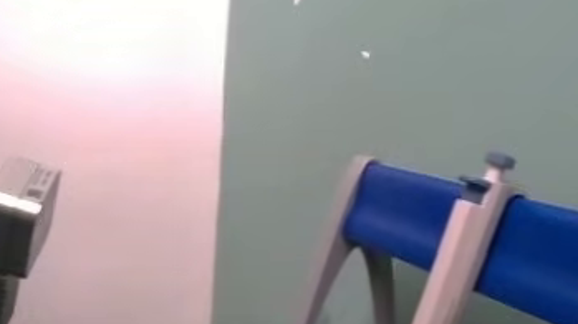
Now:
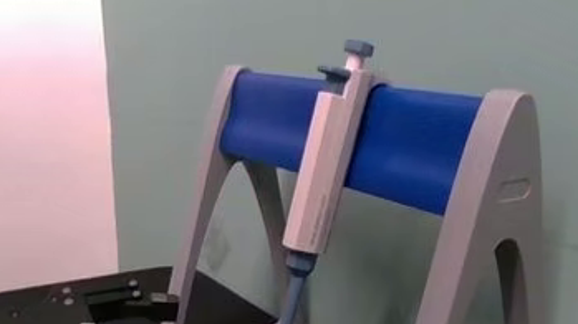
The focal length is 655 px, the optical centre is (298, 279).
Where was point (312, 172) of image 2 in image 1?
[444, 275]
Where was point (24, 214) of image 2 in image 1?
[130, 264]
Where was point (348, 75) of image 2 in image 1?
[488, 186]
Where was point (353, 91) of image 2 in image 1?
[492, 201]
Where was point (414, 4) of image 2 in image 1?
[548, 114]
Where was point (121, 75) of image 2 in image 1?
[236, 143]
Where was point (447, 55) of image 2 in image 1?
out of view
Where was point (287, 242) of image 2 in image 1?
out of view
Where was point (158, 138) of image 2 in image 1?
[267, 205]
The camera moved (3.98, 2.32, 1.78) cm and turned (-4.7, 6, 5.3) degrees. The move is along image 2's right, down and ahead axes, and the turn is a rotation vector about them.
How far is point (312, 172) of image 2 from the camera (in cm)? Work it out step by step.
Match in image 1: (444, 275)
Lens distortion: small
Corrected for the turn = (444, 275) rotated by (4.7, -6, -5.3) degrees = (371, 212)
Disparity in x = 371 - 312 = 59 px
Pixels from centre = 371 - 298 = 73 px
Depth = (focal length · move right - pixels from centre · move ahead) / disparity = (655 · 3.98 - 73 · 1.78) / 59 = (2606.9 - 129.94) / 59 = 2476.96 / 59 = 42.0 cm
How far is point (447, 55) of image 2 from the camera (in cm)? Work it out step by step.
Match in image 1: out of view, so can't triangulate
Depth by eye ≈ 48.2 cm
